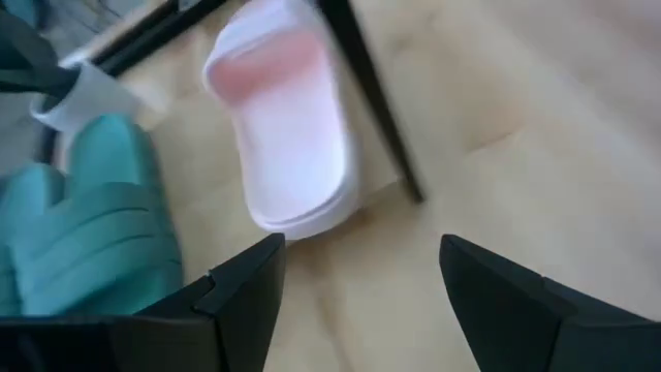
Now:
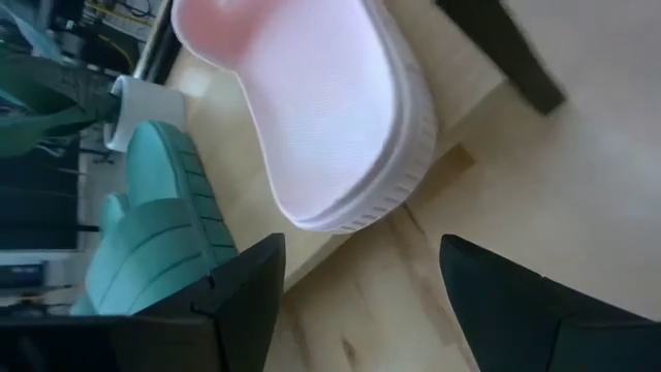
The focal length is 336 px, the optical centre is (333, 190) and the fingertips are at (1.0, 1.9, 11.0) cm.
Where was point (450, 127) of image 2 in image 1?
[366, 194]
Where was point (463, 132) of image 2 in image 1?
[371, 201]
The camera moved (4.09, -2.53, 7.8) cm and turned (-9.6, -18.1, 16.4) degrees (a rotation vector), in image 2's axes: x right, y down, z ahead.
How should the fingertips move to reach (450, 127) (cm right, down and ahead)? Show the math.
In image 1: (366, 194)
Lens distortion: small
Corrected for the turn = (366, 194) rotated by (9.6, 18.1, -16.4) degrees = (472, 109)
Disparity in x = 472 − 450 = 22 px
Pixels from centre = 472 − 333 = 139 px
Depth = (focal length × move right − pixels from centre × move ahead) / disparity = (336 × 4.09 − 139 × 7.8) / 22 = (1374.24 − 1084.2) / 22 = 290.04 / 22 = 13.2 cm
Right of the camera = (x − centre x) × depth / focal length = (450 − 333) × 13.2 / 336 = 4.6 cm
Down from the camera = (y − centre y) × depth / focal length = (127 − 190) × 13.2 / 336 = -2.5 cm
From the fingertips = (right, down, depth) − fingertips = (4.6, -2.5, 13.2) − (1.0, 1.9, 11.0) = (3.6, -4.4, 2.2) cm
Is that point where the fingertips would close? no
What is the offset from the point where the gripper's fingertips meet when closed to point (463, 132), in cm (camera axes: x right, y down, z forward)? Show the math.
In image 1: (371, 201)
Lens distortion: small
Corrected for the turn = (371, 201) rotated by (9.6, 18.1, -16.4) degrees = (480, 114)
Disparity in y = 114 − 132 = -18 px
Pixels from centre = 114 − 190 = -76 px
Depth = (focal length × move down − pixels from centre × move ahead) / disparity = (336 × (-2.53) − (-76) × 7.8) / (-18) = (-850.08 − (-592.8)) / (-18) = -257.28 / (-18) = 14.3 cm
Right of the camera = (x − centre x) × depth / focal length = (463 − 333) × 14.3 / 336 = 5.5 cm
Down from the camera = (y − centre y) × depth / focal length = (132 − 190) × 14.3 / 336 = -2.5 cm
From the fingertips = (right, down, depth) − fingertips = (5.5, -2.5, 14.3) − (1.0, 1.9, 11.0) = (4.5, -4.4, 3.3) cm
Is that point where the fingertips would close? no
